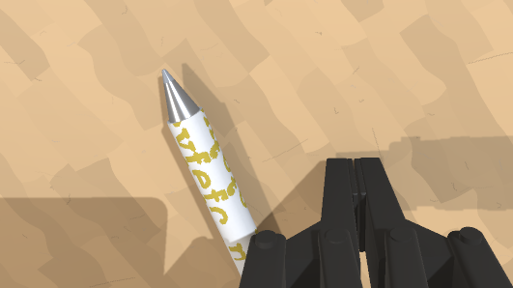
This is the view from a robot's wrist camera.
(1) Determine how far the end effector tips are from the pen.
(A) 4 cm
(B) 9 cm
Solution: A
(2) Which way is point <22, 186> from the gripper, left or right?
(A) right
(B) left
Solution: B
